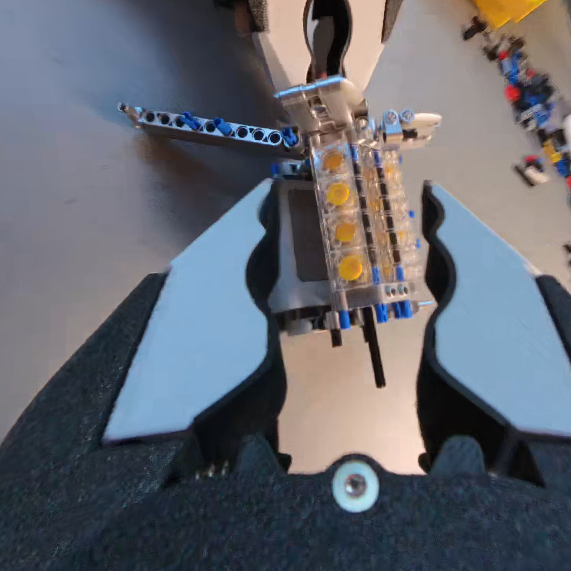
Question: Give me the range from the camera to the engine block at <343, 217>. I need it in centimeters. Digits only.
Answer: 17

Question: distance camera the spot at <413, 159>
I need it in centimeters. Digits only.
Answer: 27

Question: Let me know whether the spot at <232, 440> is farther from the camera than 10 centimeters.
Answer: no

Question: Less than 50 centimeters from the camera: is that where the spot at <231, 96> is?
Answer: yes

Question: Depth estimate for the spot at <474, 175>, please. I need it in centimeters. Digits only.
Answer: 29

